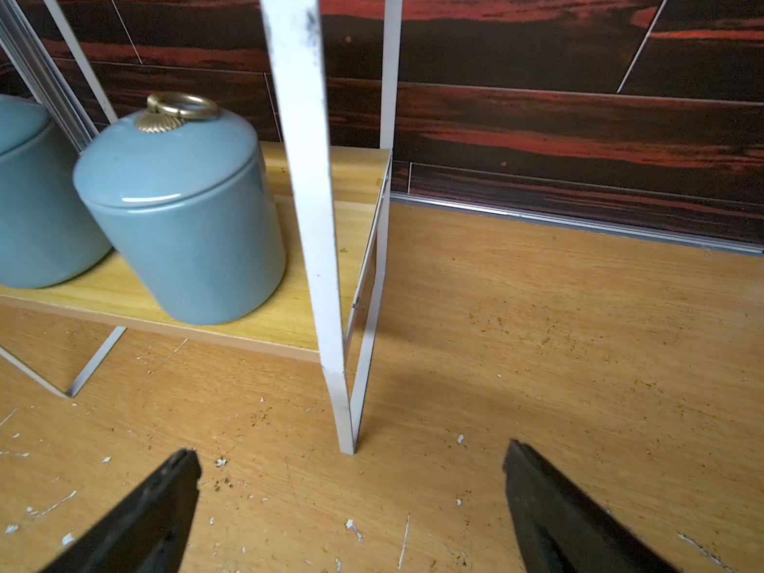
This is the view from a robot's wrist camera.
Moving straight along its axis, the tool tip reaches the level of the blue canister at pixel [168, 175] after 0.06m.
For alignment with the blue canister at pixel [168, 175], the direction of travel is left.
